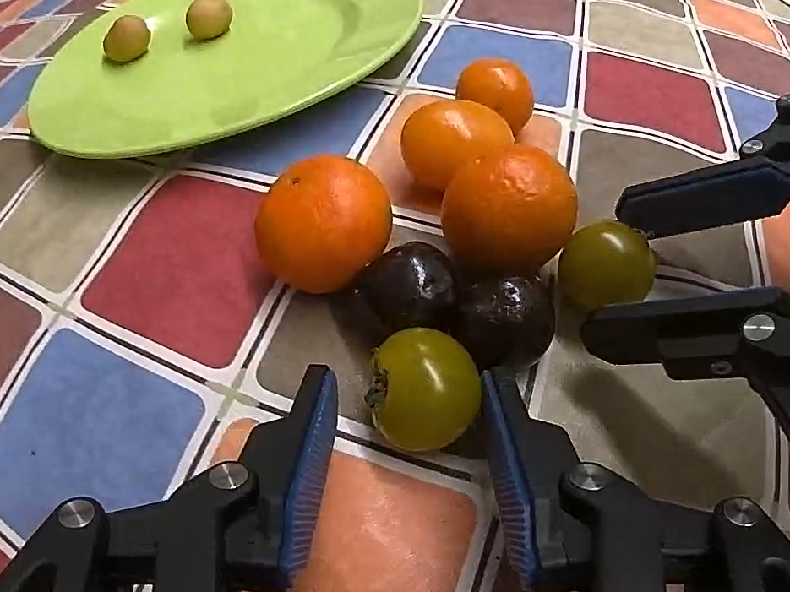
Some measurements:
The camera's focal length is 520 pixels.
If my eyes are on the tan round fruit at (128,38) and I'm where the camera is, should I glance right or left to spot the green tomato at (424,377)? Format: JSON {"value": "right"}
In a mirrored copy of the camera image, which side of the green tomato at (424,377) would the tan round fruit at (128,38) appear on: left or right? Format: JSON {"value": "right"}
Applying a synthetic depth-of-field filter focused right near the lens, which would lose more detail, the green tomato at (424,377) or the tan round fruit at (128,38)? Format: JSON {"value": "the tan round fruit"}
